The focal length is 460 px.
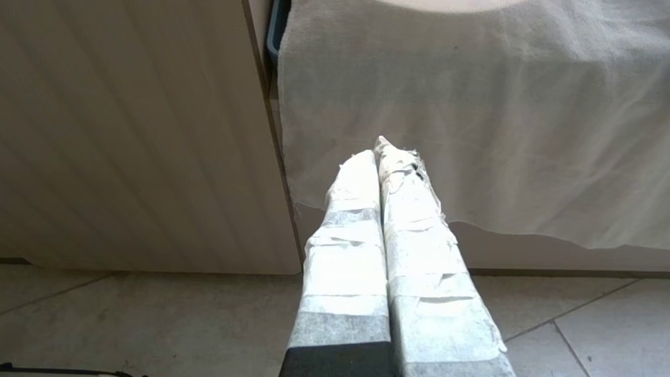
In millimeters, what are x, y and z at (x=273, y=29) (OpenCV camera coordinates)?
(-48, -124, 358)

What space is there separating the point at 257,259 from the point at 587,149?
433 millimetres

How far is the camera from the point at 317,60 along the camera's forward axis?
0.351 meters

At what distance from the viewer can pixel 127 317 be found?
2.334 ft

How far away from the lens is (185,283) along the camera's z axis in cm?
73.9

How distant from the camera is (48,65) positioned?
33.4 centimetres

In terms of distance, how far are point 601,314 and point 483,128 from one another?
47.2cm

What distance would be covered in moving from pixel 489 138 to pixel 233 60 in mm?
227

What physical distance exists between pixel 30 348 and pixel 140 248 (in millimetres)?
257

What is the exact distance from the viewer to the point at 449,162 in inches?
17.24

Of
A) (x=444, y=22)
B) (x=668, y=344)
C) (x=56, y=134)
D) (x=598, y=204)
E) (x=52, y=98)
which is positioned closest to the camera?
(x=444, y=22)

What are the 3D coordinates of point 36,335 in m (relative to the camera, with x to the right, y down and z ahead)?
(-0.460, 0.226, 0.700)

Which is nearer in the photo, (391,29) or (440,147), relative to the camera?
(391,29)

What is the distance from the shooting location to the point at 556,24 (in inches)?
13.24

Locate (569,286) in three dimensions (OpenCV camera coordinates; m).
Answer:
(0.370, 0.154, 0.713)

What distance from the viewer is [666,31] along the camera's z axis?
1.134ft

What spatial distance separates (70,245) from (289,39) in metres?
0.471

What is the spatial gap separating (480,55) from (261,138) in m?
0.194

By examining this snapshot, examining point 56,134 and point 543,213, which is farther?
point 543,213

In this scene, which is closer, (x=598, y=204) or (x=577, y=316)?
(x=598, y=204)

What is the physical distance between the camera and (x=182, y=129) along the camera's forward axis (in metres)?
0.396

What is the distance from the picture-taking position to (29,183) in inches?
19.19

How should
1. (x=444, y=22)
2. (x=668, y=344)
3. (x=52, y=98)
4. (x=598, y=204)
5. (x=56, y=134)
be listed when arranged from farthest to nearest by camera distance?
1. (x=668, y=344)
2. (x=598, y=204)
3. (x=56, y=134)
4. (x=52, y=98)
5. (x=444, y=22)
